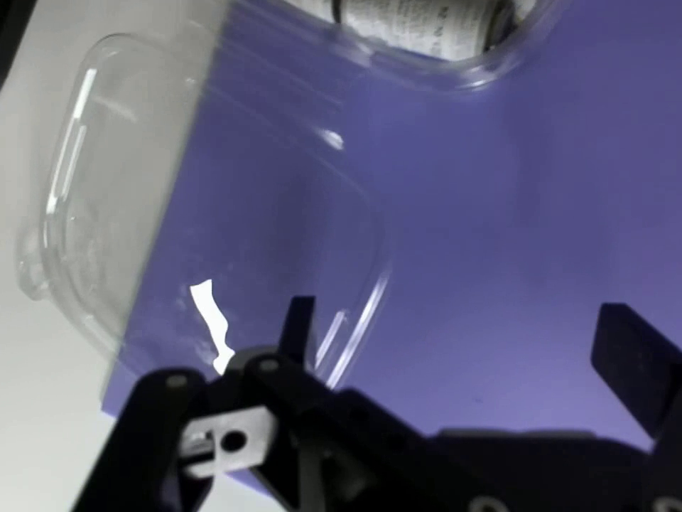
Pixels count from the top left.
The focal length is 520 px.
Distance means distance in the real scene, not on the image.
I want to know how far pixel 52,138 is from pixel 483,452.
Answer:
11.6 in.
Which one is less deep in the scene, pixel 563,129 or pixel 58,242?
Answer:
Pixel 563,129.
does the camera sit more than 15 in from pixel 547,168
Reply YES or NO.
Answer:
NO.
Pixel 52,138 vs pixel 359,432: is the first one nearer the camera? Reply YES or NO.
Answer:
NO.
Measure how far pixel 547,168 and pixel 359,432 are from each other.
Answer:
6.2 in.
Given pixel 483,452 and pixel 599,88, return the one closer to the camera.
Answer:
Pixel 483,452.
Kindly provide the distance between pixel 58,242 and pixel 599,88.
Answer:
10.8 in.
